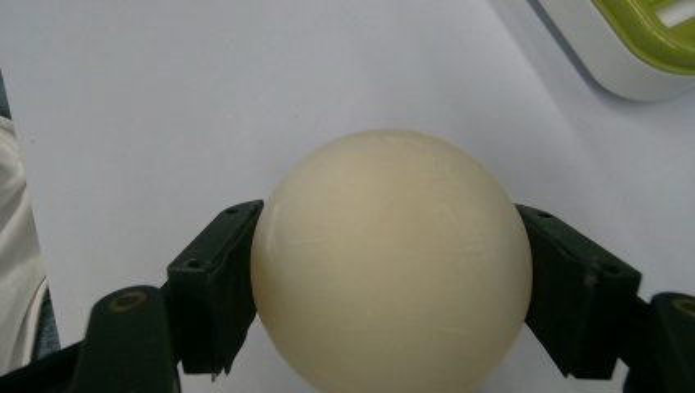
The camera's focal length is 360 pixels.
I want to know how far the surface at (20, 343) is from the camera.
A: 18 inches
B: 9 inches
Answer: B
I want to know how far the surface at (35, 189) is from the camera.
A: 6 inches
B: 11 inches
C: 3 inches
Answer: A
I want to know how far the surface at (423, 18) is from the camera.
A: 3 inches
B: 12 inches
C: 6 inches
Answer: C
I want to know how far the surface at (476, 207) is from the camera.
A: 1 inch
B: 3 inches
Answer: B
